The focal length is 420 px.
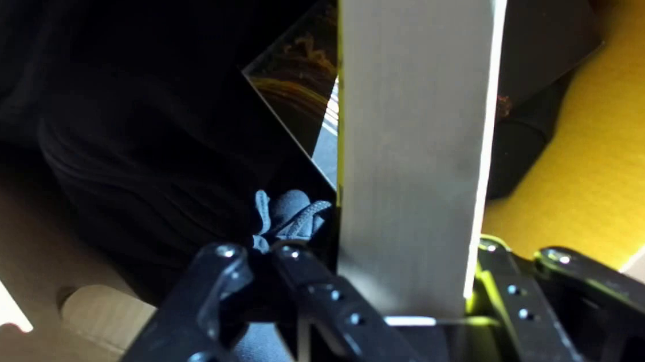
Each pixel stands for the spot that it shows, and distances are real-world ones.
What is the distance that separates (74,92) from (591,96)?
0.354 meters

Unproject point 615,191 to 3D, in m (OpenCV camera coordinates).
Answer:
(0.189, 0.007, 0.276)

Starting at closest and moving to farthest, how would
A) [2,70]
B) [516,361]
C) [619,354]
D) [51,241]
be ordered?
[516,361] < [619,354] < [2,70] < [51,241]

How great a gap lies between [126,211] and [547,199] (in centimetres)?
29.2

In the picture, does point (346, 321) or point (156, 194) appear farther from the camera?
point (156, 194)

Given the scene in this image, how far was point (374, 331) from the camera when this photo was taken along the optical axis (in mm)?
83

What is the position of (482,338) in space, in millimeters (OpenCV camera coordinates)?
(35, 34, 92)

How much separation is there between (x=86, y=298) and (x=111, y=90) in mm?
127

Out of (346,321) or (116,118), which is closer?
(346,321)

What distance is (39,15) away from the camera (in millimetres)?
186

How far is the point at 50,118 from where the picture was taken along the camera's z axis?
0.228m

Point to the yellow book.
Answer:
(413,146)

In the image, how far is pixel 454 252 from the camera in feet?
0.392

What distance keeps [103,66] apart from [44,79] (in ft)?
0.111

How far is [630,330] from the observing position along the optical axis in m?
0.111

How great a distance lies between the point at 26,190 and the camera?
290 millimetres

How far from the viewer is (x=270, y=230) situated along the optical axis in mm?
312

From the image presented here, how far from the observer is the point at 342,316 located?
0.088 metres
